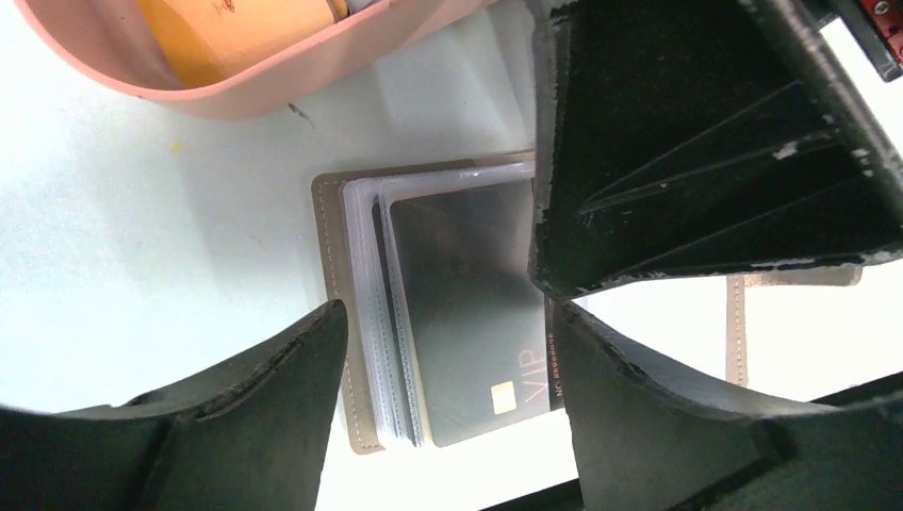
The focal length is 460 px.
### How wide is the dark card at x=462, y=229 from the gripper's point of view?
About 4.6 cm across.

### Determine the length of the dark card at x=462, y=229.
Roughly 8.3 cm at its longest.

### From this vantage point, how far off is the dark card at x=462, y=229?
Somewhere near 15.0 cm.

